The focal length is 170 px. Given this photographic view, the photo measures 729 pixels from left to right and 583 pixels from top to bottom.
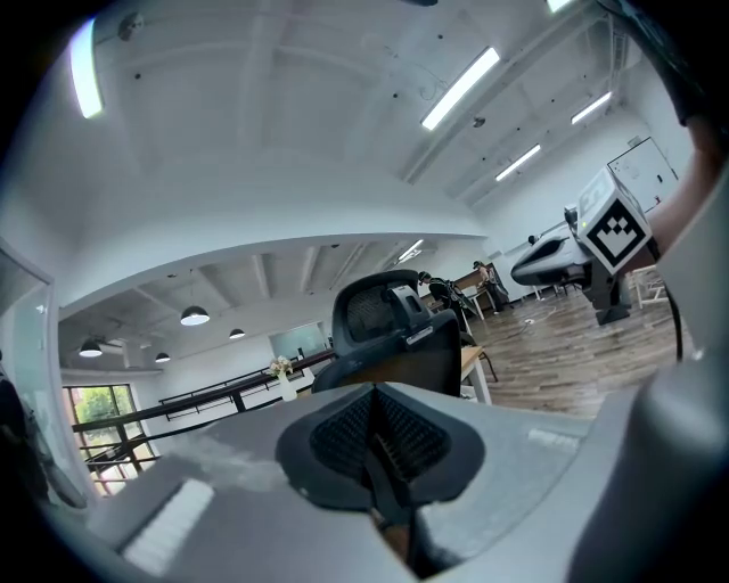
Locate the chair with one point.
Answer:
(400,329)

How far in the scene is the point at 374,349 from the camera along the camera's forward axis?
377 mm

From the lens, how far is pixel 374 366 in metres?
0.366

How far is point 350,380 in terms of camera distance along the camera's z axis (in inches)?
12.22

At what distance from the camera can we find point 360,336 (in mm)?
431

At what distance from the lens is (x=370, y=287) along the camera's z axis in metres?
0.461
